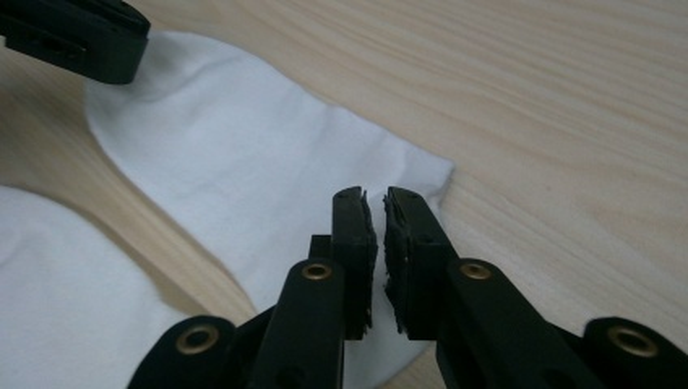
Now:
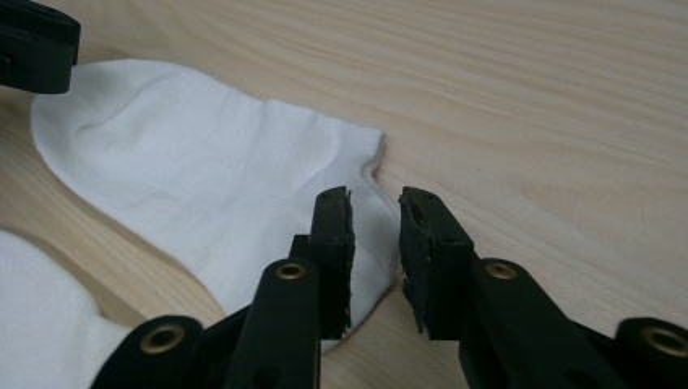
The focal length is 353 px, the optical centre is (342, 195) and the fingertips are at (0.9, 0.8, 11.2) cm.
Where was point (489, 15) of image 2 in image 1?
[559, 28]
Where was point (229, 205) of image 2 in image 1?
[281, 212]
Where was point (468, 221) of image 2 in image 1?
[537, 239]
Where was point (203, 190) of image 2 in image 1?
[257, 189]
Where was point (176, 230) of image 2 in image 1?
[223, 232]
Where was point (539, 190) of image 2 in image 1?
[610, 215]
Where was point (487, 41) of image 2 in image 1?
[557, 55]
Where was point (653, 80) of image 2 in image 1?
out of view
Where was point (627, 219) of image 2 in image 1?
out of view
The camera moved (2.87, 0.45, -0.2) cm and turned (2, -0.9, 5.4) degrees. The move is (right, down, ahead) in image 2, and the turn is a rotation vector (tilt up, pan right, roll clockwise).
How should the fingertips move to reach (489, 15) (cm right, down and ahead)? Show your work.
In image 1: (559, 28)
Lens distortion: small
Corrected for the turn = (559, 28) rotated by (-2, 0.9, -5.4) degrees = (547, 22)
Parallax in x = 547 - 489 = 58 px
Pixels from centre = 547 - 342 = 205 px
Depth = (focal length * move right - pixels from centre * move ahead) / parallax = (353 * 2.87 - 205 * (-0.2)) / 58 = (1013.11 - (-41)) / 58 = 1054.11 / 58 = 18.2 cm
Right of the camera = (x - centre x) * depth / focal length = (489 - 342) * 18.2 / 353 = 7.6 cm
Down from the camera = (y - centre y) * depth / focal length = (15 - 195) * 18.2 / 353 = -9.3 cm
From the fingertips = (right, down, depth) - fingertips = (7.6, -9.3, 18.2) - (0.9, 0.8, 11.2) = (6.7, -10.1, 7.0) cm
Between the fingers? no
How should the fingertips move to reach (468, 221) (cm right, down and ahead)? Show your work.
In image 1: (537, 239)
Lens distortion: small
Corrected for the turn = (537, 239) rotated by (-2, 0.9, -5.4) degrees = (549, 233)
Parallax in x = 549 - 468 = 81 px
Pixels from centre = 549 - 342 = 207 px
Depth = (focal length * move right - pixels from centre * move ahead) / parallax = (353 * 2.87 - 207 * (-0.2)) / 81 = (1013.11 - (-41.4)) / 81 = 1054.51 / 81 = 13.0 cm
Right of the camera = (x - centre x) * depth / focal length = (468 - 342) * 13.0 / 353 = 4.6 cm
Down from the camera = (y - centre y) * depth / focal length = (221 - 195) * 13.0 / 353 = 1.0 cm
From the fingertips = (right, down, depth) - fingertips = (4.6, 1.0, 13.0) - (0.9, 0.8, 11.2) = (3.7, 0.2, 1.8) cm
Between the fingers? no
